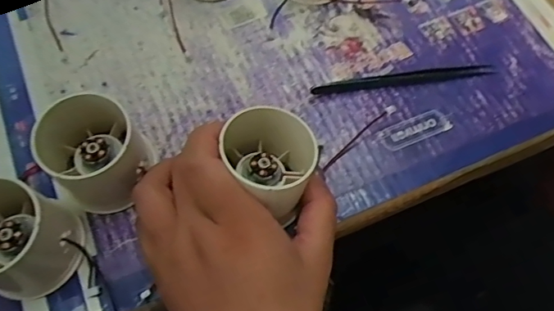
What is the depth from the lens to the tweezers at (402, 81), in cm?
32.2
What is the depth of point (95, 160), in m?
0.245
